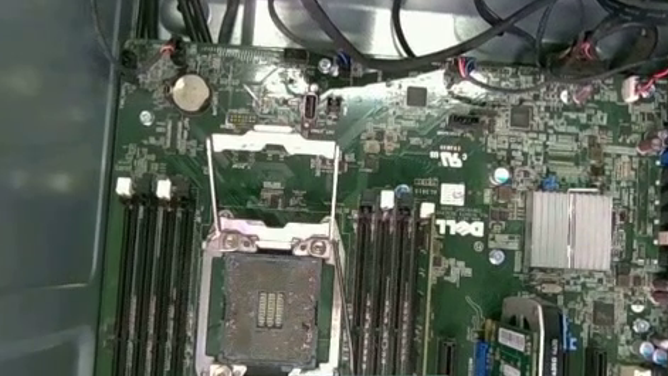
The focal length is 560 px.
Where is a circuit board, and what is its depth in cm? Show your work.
Pixel: (440, 183)
Opposite edges: (104, 275), (651, 294)
Size in pixels = √((651 - 104)² + (294 - 275)²) = 547 px
Physical size ≈ 29.8 cm
Distance = focal length · physical size / size in pixels = 560 · 29.8 / 547 = 30.5 cm
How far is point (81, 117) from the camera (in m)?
0.267
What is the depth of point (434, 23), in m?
0.327
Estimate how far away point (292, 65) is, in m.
0.309
